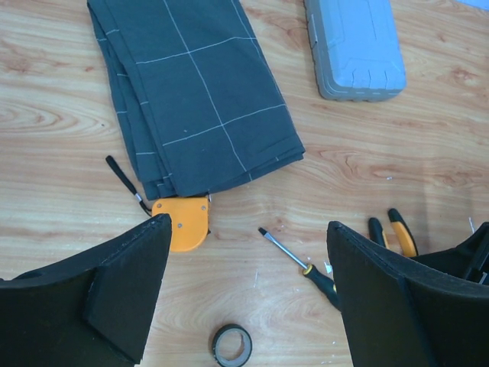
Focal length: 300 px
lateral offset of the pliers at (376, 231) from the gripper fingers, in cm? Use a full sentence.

The TCP must translate sideways to align with the pliers at (376, 231), by 16.1 cm to the right.

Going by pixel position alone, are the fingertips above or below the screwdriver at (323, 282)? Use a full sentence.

The fingertips appear above the screwdriver at (323, 282) in the picture.

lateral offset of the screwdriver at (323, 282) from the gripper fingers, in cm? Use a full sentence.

The TCP must translate sideways to align with the screwdriver at (323, 282), by 8.7 cm to the right.

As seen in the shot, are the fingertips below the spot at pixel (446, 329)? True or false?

False.

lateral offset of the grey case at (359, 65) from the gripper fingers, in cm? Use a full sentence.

The TCP must translate sideways to align with the grey case at (359, 65), by 13.7 cm to the right.

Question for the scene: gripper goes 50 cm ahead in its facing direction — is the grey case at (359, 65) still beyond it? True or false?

false

